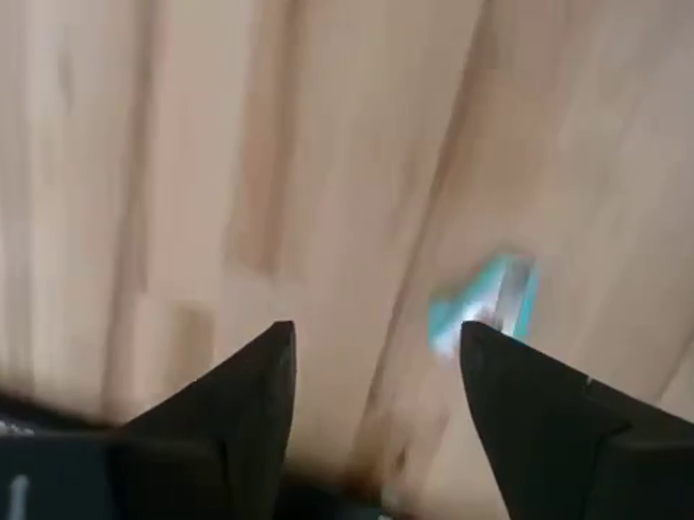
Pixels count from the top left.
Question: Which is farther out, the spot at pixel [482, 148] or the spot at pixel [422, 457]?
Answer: The spot at pixel [422, 457].

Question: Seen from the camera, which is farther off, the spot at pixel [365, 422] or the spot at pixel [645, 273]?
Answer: The spot at pixel [365, 422].

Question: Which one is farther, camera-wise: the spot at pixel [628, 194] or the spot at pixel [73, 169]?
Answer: The spot at pixel [73, 169].

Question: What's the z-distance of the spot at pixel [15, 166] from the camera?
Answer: 237 millimeters.

